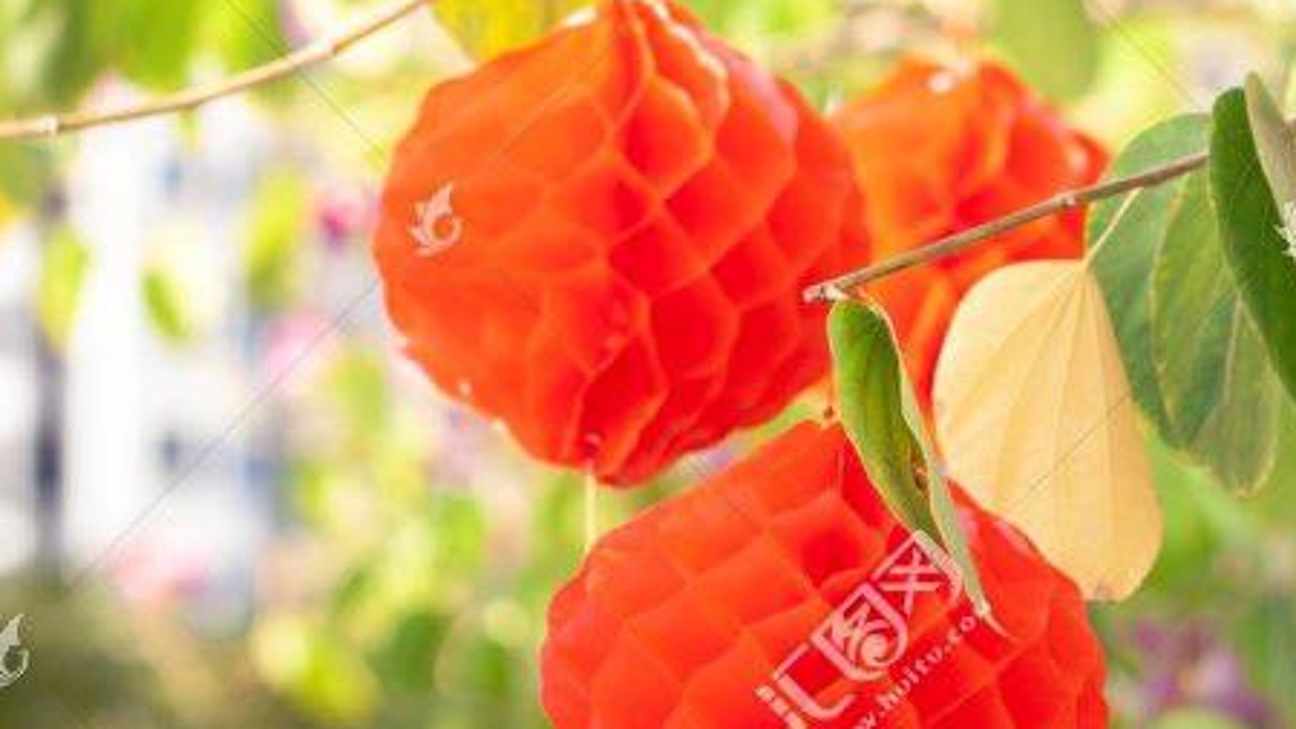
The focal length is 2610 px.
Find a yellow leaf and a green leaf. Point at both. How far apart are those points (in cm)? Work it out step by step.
Yellow leaf: pixel (1049, 422), depth ~ 46.8 cm
Green leaf: pixel (1285, 289), depth ~ 42.8 cm
Gap in the image plane ~ 4.0 cm
Depth gap = 46.8 - 42.8 = 4.0 cm
Distance = sqrt(gap in the image plane**2 + depth gap**2) = sqrt(4.0**2 + 4.0**2) = 5.7 cm
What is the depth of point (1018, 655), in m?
0.432
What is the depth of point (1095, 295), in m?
0.471
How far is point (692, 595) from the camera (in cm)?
42.8
